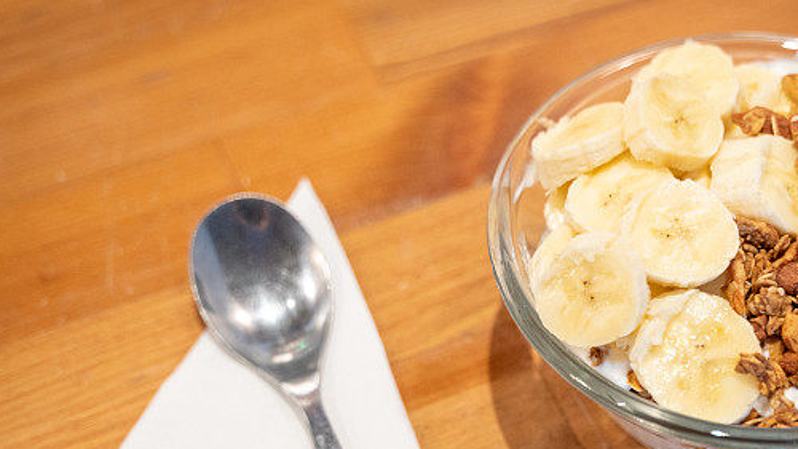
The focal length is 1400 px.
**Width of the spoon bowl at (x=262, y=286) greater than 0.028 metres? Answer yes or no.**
Yes.

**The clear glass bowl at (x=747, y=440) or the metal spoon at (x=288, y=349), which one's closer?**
clear glass bowl

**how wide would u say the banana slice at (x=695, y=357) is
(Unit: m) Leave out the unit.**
0.031

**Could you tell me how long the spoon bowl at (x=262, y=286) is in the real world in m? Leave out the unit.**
0.058

